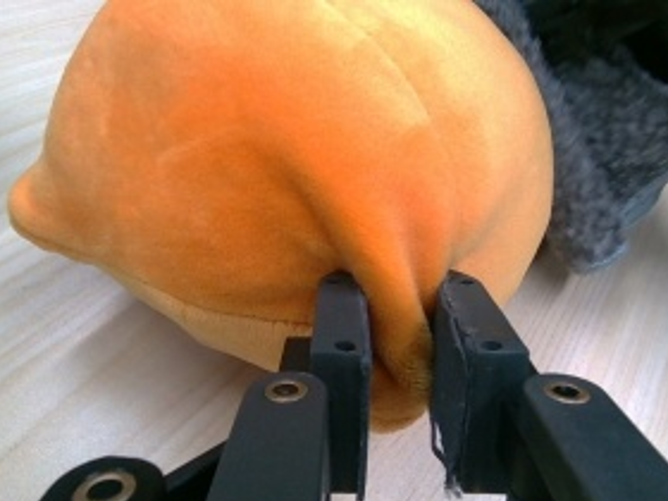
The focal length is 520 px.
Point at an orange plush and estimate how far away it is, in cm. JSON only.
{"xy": [292, 139], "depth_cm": 8.2}
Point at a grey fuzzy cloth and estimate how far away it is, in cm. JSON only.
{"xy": [633, 130], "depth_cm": 17.7}
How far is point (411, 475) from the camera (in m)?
0.149
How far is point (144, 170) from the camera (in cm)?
9.1
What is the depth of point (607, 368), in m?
0.189
